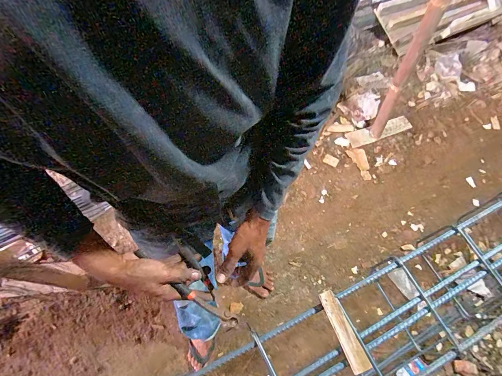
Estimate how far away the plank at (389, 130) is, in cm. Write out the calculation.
Edge pixels: (348, 142), (410, 122)
True span: about 36.3 cm
Span in the image = sqrt((410 - 348)^2 + (142 - 122)^2) = 65 px
Focal length: about 290 px
Depth = focal length * true span / span in the image = 290 * 36.3 / 65 = 162.0 cm
